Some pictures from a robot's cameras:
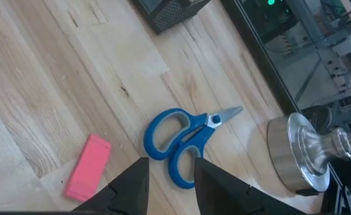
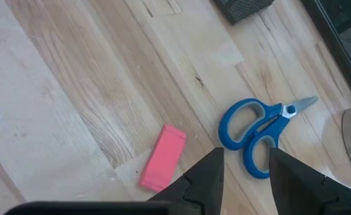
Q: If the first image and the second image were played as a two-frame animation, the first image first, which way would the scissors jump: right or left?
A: right
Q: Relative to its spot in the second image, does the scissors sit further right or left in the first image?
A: left
